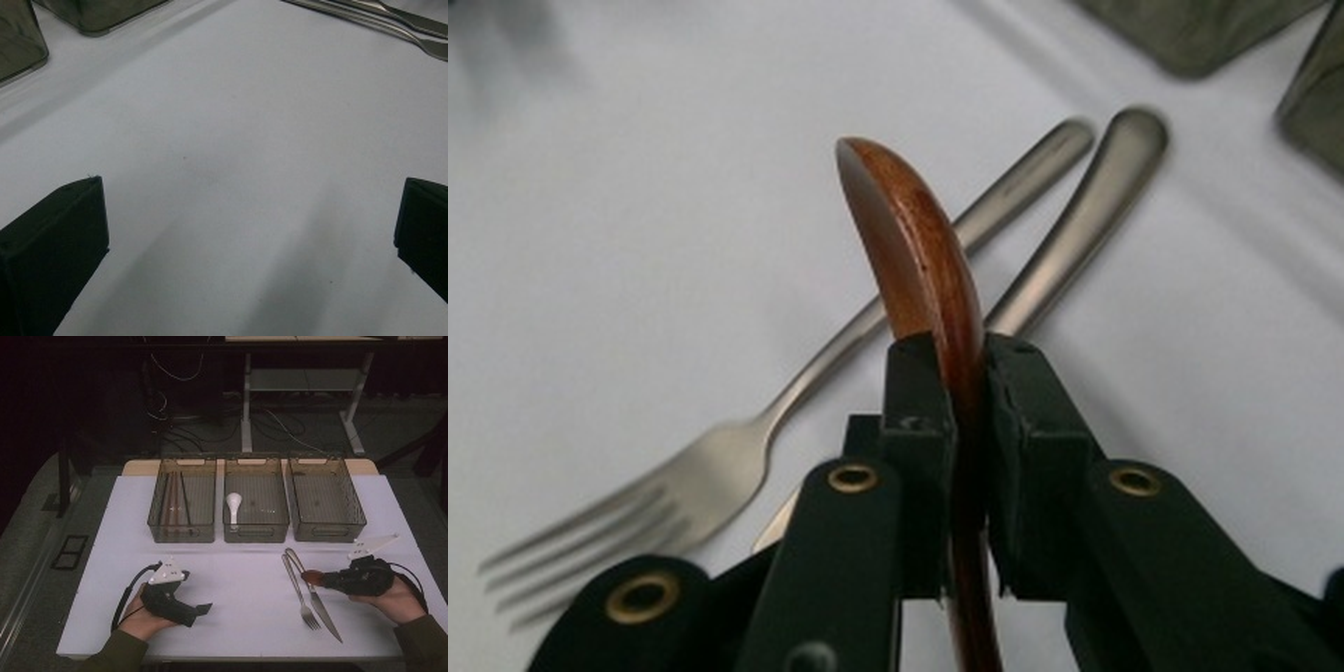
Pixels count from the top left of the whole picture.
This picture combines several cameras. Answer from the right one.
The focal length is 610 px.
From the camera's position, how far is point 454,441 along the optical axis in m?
0.17

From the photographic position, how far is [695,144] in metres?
0.21

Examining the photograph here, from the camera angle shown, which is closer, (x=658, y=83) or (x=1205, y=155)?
(x=1205, y=155)

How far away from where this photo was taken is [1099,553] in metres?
0.06

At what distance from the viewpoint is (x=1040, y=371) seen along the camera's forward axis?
0.09 m

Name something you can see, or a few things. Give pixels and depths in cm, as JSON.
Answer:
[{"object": "brown wooden spoon", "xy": [922, 253], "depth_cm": 9.1}]

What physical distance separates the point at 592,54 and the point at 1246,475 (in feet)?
0.90

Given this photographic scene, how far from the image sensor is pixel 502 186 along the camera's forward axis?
0.721 ft

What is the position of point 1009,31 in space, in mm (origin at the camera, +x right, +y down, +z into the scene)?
(39, -106, 210)

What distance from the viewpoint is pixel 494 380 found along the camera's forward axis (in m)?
0.18

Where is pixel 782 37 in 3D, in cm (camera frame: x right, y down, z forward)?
(-4.3, -11.4, 23.1)

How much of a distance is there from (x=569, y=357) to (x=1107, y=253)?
0.16 meters

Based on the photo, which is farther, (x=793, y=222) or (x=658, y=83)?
(x=658, y=83)

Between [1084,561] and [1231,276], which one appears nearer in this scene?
[1084,561]

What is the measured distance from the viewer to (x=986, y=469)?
0.09 metres

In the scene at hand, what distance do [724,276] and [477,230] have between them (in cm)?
10.0

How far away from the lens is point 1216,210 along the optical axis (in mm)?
164

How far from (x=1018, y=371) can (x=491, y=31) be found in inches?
11.92
